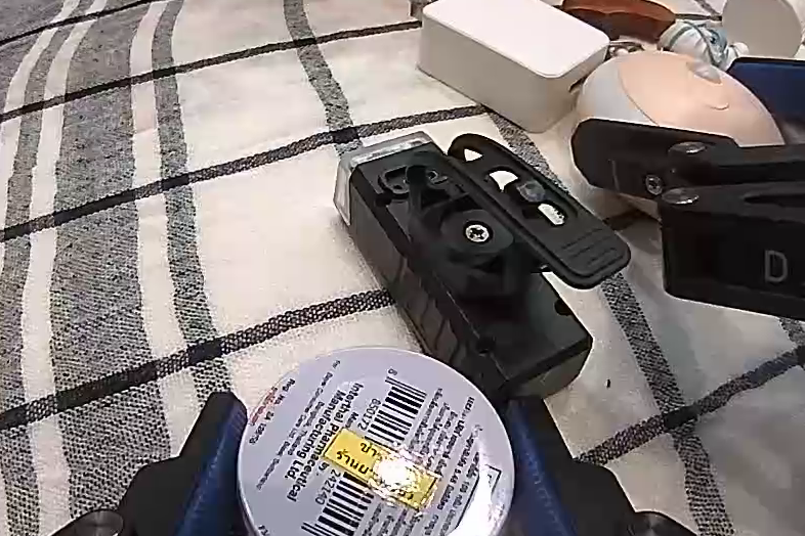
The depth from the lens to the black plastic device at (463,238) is 0.12 meters.
